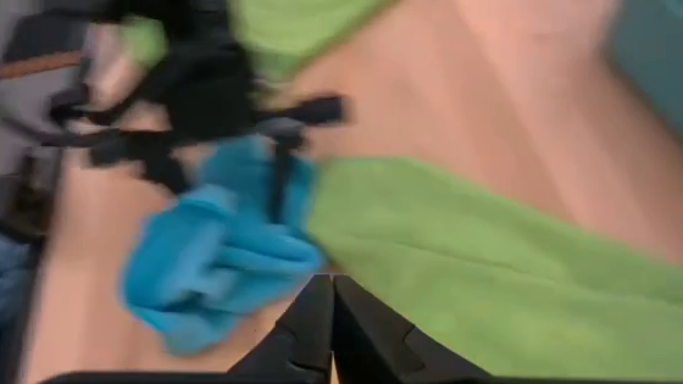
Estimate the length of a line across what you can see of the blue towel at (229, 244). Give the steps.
Actual size ≈ 16.6 cm
Edge pixels: (148, 323), (311, 165)
Size in pixels = sqrt((311 - 148)^2 + (323 - 165)^2) = 227 px
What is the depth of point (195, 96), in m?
0.220
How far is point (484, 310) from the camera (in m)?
0.243
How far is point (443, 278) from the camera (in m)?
0.242
